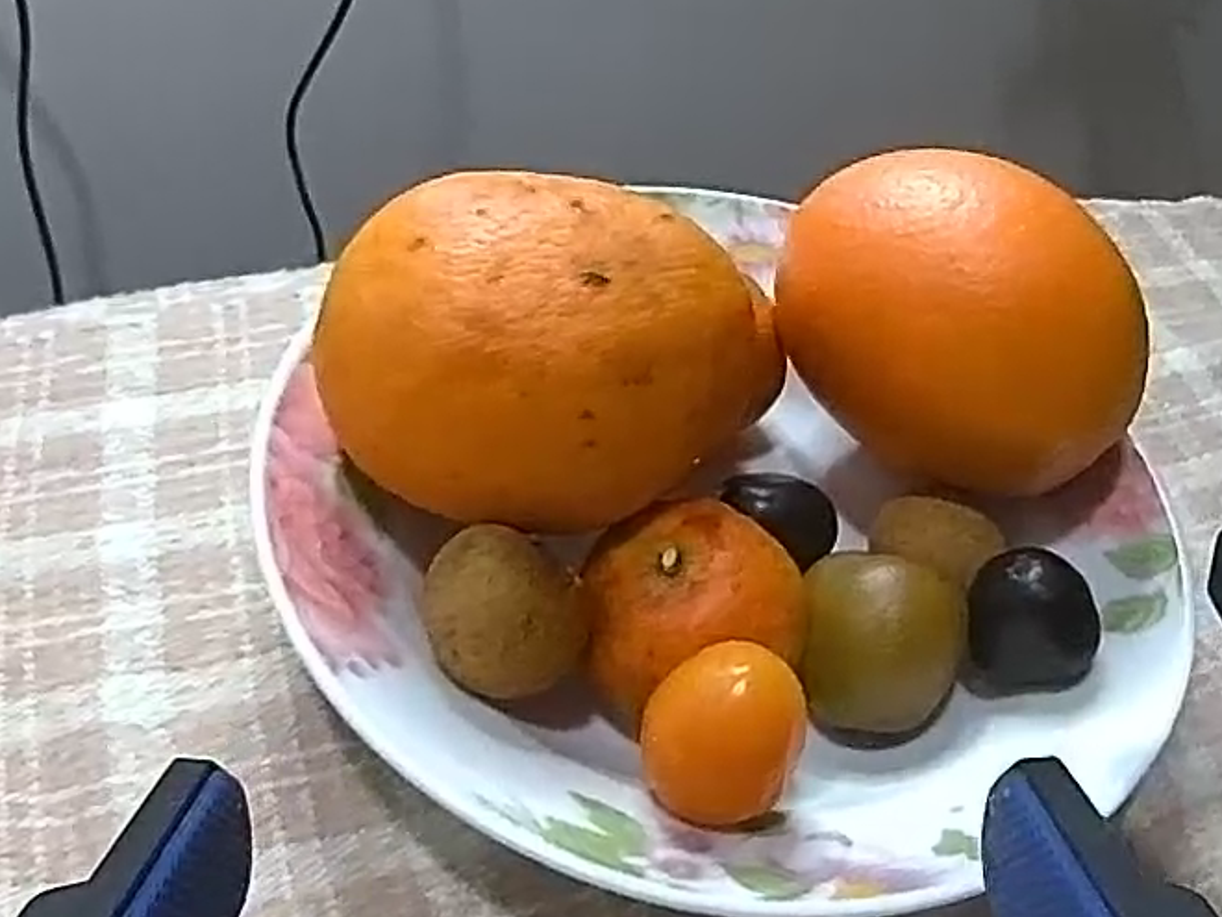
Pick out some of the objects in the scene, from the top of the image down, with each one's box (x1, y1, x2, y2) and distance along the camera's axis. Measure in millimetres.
large orange fruit: [776, 148, 1148, 496]; 189 mm
large orange fruit: [309, 172, 755, 534]; 162 mm
black round fruit: [718, 471, 839, 569]; 205 mm
brown round fruit: [868, 495, 1007, 591]; 204 mm
large orange fruit: [580, 498, 805, 719]; 177 mm
brown round fruit: [422, 524, 589, 702]; 166 mm
black round fruit: [966, 546, 1104, 691]; 184 mm
brown round fruit: [800, 552, 966, 739]; 184 mm

